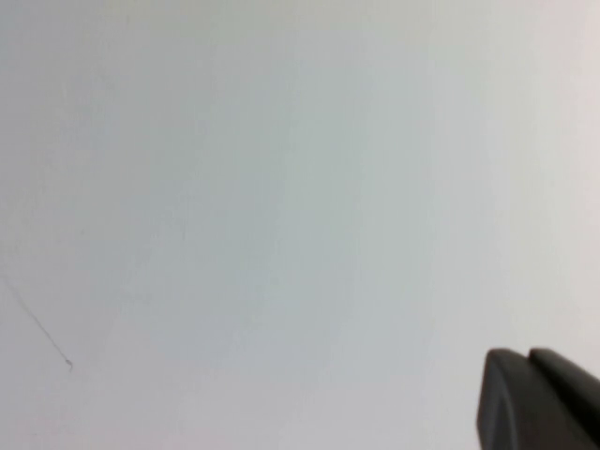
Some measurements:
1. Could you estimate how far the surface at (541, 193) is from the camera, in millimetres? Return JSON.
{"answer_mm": 441}
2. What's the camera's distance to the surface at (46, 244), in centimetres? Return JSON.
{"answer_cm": 45.0}
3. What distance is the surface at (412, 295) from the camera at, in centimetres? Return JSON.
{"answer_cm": 45.3}
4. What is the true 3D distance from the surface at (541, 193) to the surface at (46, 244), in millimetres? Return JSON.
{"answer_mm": 390}
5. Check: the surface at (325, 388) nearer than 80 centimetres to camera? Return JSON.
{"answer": true}
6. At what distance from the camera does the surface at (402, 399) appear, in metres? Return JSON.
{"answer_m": 0.464}
